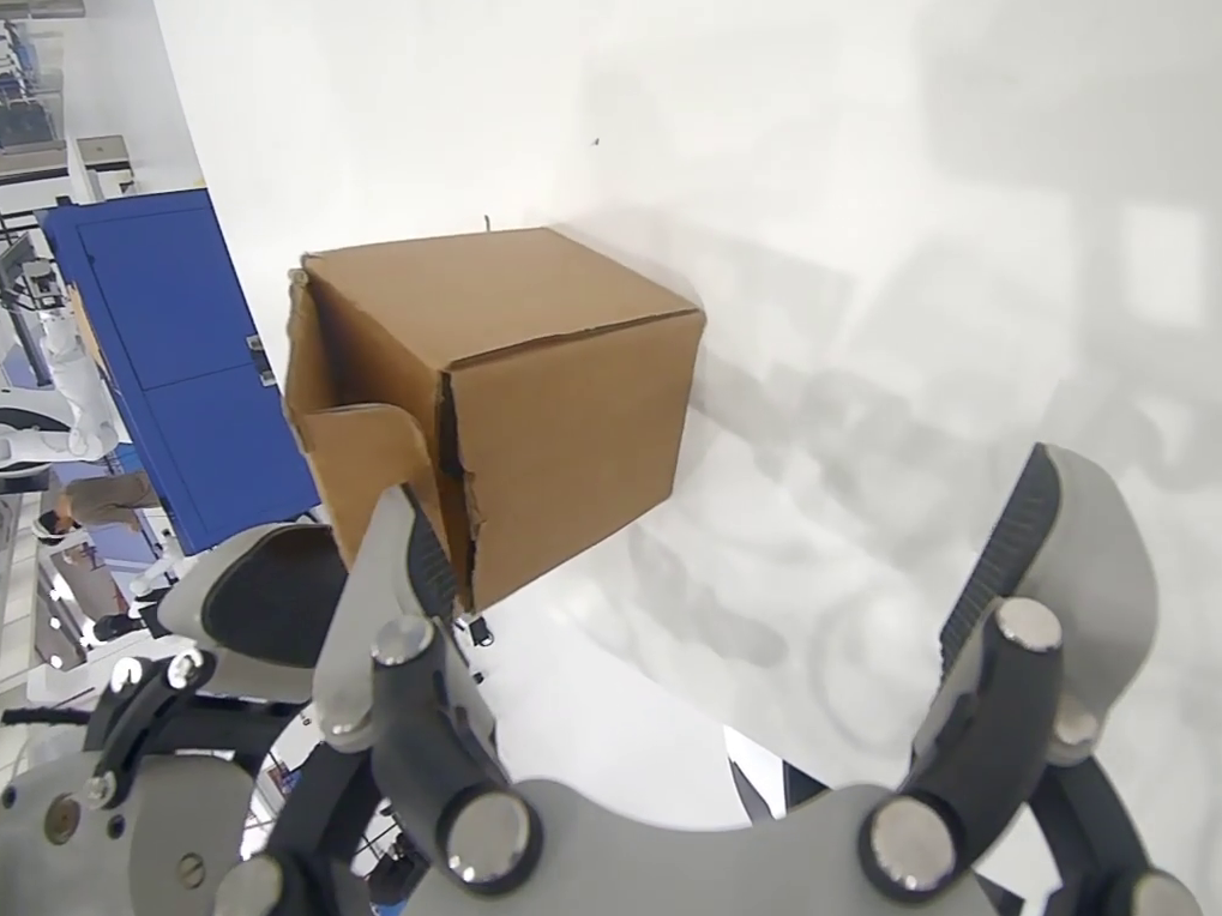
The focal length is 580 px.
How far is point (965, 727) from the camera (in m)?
0.069
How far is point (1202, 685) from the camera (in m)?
0.119
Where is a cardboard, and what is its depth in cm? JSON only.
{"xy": [507, 373], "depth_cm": 12.2}
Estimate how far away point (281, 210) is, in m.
0.389
